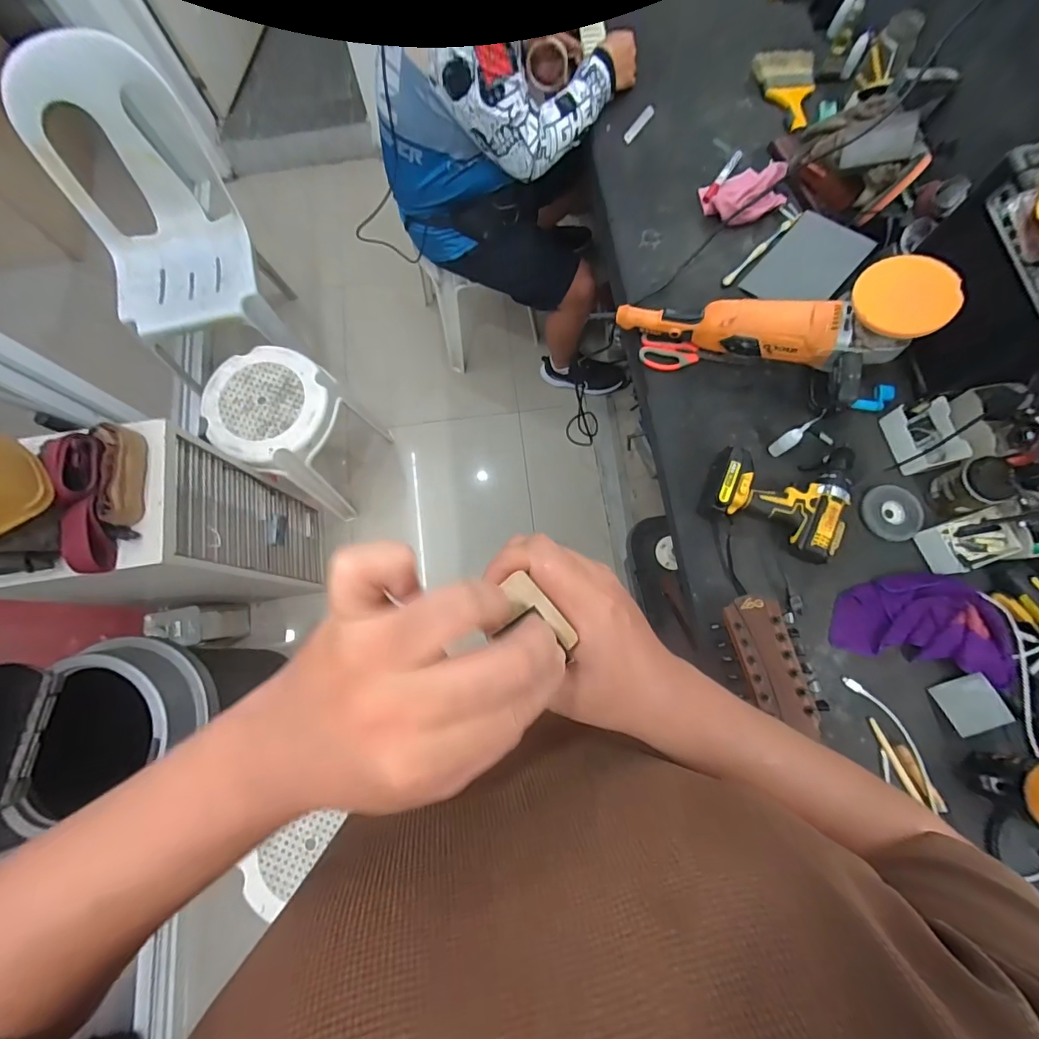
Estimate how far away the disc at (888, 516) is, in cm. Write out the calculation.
Edge pixels: (859, 513), (925, 513)
Physical span across the view ≈ 10.5 cm
Apparent span = 925 - 859 = 66 px
Focal length ≈ 470 px
Distance from the camera = focal length * physical span / apparent span = 470 * 10.5 / 66 = 74.8 cm
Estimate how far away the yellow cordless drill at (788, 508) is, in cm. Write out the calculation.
Edge pixels: (702, 502), (851, 502)
Physical span across the view ≈ 23.6 cm
Apparent span = 851 - 702 = 149 px
Distance from the camera = focal length * physical span / apparent span = 470 * 23.6 / 149 = 74.4 cm
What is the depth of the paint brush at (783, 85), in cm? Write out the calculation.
Edge pixels: (789, 49), (790, 131)
Physical span across the view ≈ 16.8 cm
Apparent span = sqrt((790 - 789)^2 + (131 - 49)^2) = 82 px
Distance from the camera = focal length * physical span / apparent span = 470 * 16.8 / 82 = 96.3 cm
